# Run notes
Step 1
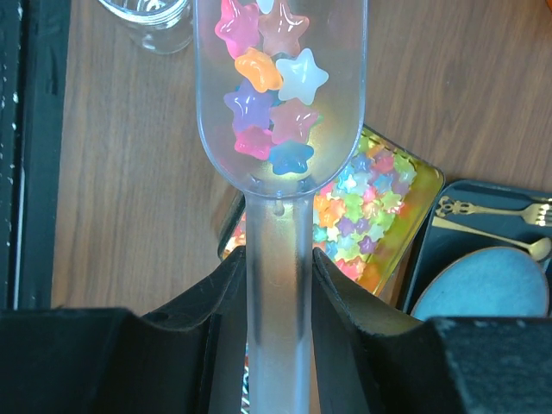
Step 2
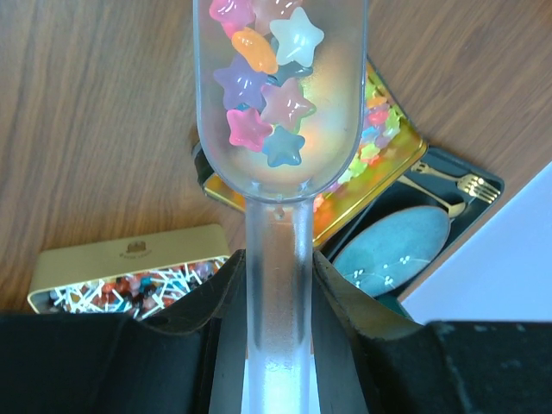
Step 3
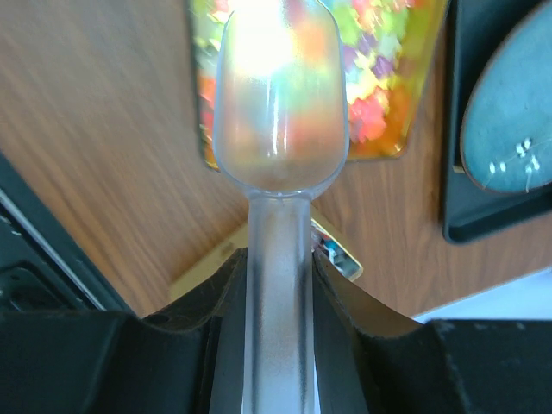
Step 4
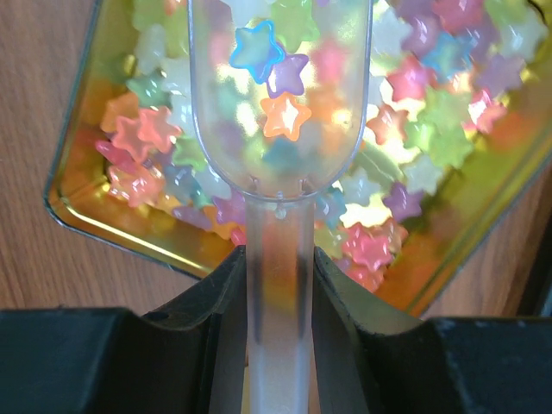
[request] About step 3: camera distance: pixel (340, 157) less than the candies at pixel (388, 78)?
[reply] Yep
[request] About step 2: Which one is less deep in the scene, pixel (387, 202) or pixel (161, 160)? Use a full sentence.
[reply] Comparing pixel (387, 202) with pixel (161, 160), the nearer to the camera is pixel (161, 160).
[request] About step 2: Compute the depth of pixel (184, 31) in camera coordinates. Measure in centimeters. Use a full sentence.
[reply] Pixel (184, 31) has a depth from the camera of 25.0cm.
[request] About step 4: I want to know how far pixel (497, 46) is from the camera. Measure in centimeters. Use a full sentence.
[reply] Measured from the camera, pixel (497, 46) is 15.0cm away.
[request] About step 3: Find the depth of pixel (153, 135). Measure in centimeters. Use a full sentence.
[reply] Pixel (153, 135) has a depth from the camera of 28.4cm.
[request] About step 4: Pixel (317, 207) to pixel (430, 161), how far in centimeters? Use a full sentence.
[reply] The distance from pixel (317, 207) to pixel (430, 161) is 6.2cm.
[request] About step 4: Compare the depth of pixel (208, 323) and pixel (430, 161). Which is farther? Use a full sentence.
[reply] Between pixel (208, 323) and pixel (430, 161), the one lying at greater depth is pixel (430, 161).
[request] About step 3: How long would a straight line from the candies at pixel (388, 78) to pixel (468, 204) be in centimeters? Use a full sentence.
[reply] A straight line from the candies at pixel (388, 78) to pixel (468, 204) would be 22.1cm long.
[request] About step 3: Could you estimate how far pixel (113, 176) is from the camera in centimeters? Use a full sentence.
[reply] The depth of pixel (113, 176) is 29.5cm.
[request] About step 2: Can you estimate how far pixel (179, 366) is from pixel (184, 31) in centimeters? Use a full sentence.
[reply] A string stretched from pixel (184, 31) to pixel (179, 366) would measure 26.1cm.
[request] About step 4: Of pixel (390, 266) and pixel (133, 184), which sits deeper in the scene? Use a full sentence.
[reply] Of pixel (390, 266) and pixel (133, 184), the one sitting further away is pixel (390, 266).
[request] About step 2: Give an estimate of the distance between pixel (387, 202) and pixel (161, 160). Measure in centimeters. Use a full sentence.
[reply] The vector from pixel (387, 202) to pixel (161, 160) has a length of 29.8cm.
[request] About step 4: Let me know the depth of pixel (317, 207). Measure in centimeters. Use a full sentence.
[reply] In camera coordinates, pixel (317, 207) has a depth of 18.2cm.
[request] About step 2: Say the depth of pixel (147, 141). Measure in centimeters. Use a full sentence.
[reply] Pixel (147, 141) sits 29.6cm from the camera.
